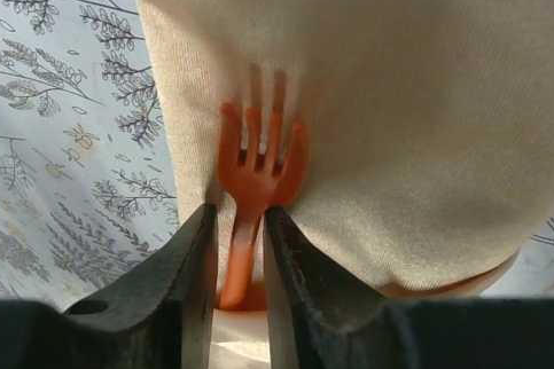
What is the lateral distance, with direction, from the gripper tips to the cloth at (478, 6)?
4.0 centimeters to the right.
